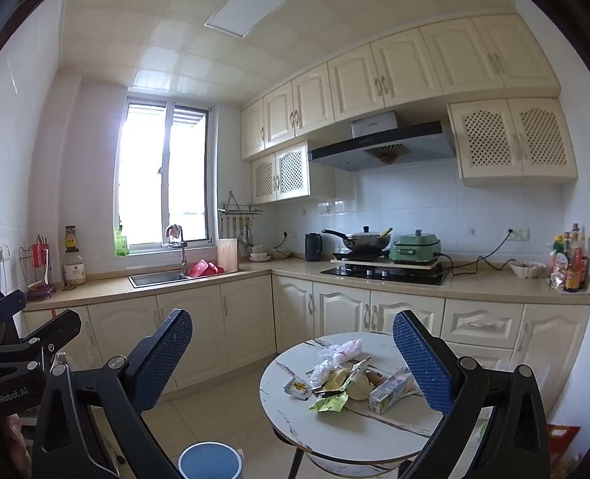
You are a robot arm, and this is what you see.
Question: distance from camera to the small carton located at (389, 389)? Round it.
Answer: about 0.4 meters

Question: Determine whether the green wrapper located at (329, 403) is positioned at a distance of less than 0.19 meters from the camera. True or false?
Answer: false

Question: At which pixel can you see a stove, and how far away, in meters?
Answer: (387, 272), 1.3 meters

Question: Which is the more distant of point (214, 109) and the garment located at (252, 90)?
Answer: This photo doesn't show any garment.

